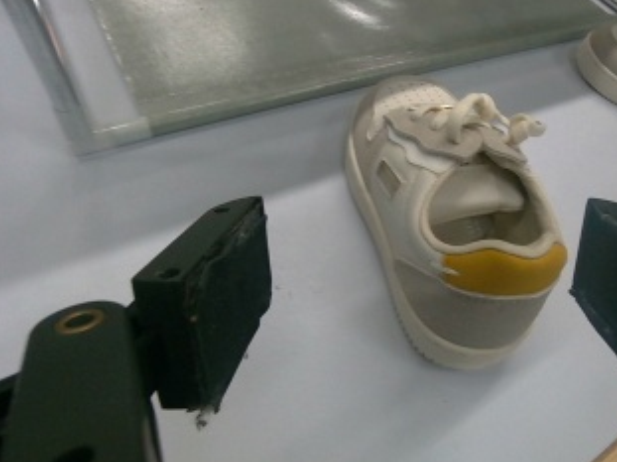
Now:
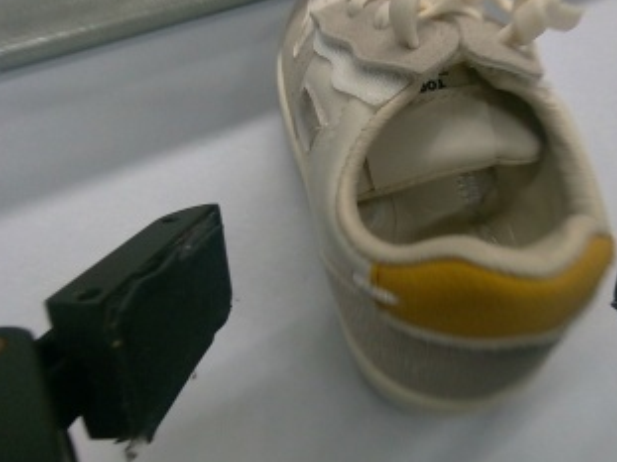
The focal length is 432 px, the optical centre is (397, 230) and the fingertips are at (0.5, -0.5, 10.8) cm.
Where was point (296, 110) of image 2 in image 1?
[372, 172]
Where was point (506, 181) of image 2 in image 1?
[501, 223]
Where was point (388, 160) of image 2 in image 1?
[439, 204]
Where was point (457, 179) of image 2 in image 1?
[467, 222]
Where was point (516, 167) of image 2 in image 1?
[509, 213]
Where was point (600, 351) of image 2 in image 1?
[564, 338]
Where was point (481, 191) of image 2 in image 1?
[483, 230]
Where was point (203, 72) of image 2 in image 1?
[288, 143]
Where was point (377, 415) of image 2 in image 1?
[420, 372]
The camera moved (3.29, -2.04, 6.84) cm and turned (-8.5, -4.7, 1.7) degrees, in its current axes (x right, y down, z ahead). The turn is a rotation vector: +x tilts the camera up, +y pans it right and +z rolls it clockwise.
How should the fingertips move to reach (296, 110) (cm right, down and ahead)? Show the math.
Same point in image 1: (372, 172)
Lens distortion: small
With the camera's turn undone = (372, 172) rotated by (8.5, 4.7, -1.7) degrees = (405, 105)
Parallax in x = 405 - 296 = 109 px
Pixels from centre = 405 - 397 = 8 px
Depth = (focal length * move right - pixels from centre * move ahead) / parallax = (432 * 3.29 - 8 * 6.84) / 109 = (1421.28 - 54.72) / 109 = 1366.56 / 109 = 12.5 cm
Right of the camera = (x - centre x) * depth / focal length = (296 - 397) * 12.5 / 432 = -2.9 cm
Down from the camera = (y - centre y) * depth / focal length = (110 - 230) * 12.5 / 432 = -3.5 cm
From the fingertips = (right, down, depth) - fingertips = (-2.9, -3.5, 12.5) - (0.5, -0.5, 10.8) = (-3.4, -3.0, 1.7) cm
Between the fingers? no
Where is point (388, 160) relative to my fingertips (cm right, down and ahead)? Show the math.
Same point in image 1: (439, 204)
Lens distortion: small
With the camera's turn undone = (439, 204) rotated by (8.5, 4.7, -1.7) degrees = (475, 136)
Parallax in x = 475 - 388 = 87 px
Pixels from centre = 475 - 397 = 78 px
Depth = (focal length * move right - pixels from centre * move ahead) / parallax = (432 * 3.29 - 78 * 6.84) / 87 = (1421.28 - 533.52) / 87 = 887.76 / 87 = 10.2 cm
Right of the camera = (x - centre x) * depth / focal length = (388 - 397) * 10.2 / 432 = -0.2 cm
Down from the camera = (y - centre y) * depth / focal length = (160 - 230) * 10.2 / 432 = -1.7 cm
From the fingertips = (right, down, depth) - fingertips = (-0.2, -1.7, 10.2) - (0.5, -0.5, 10.8) = (-0.7, -1.2, -0.6) cm
Between the fingers? maybe
